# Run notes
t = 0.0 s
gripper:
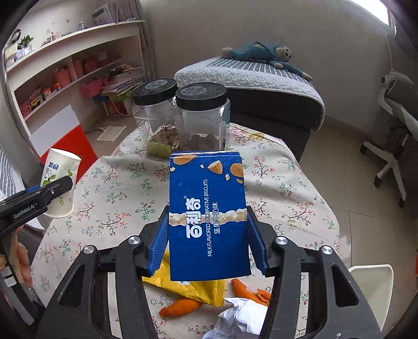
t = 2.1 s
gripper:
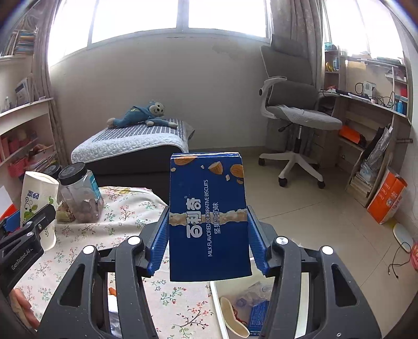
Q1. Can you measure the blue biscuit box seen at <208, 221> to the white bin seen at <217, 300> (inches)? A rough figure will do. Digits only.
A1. 9

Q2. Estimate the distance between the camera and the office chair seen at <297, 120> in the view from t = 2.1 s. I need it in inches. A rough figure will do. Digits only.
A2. 30

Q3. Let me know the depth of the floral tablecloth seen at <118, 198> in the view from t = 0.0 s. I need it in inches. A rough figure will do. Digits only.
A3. 12

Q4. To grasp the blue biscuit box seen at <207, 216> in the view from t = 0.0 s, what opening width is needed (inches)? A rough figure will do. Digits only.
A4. 2

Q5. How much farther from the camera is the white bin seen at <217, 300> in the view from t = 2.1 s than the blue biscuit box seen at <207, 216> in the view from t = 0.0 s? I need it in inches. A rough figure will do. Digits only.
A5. 4

